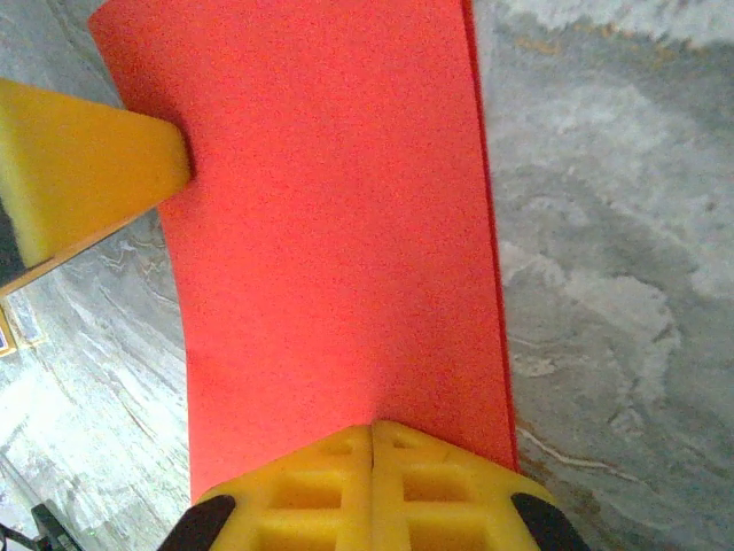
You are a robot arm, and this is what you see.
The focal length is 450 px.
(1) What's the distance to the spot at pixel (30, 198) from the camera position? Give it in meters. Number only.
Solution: 0.082
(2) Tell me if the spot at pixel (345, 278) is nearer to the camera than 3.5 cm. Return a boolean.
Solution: false
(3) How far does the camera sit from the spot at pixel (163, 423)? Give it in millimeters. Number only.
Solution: 172
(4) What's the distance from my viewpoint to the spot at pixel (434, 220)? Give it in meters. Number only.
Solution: 0.071
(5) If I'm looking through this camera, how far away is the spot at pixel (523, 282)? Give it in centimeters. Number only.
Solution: 6.5
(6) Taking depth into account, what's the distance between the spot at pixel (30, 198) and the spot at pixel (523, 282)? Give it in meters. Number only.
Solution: 0.088
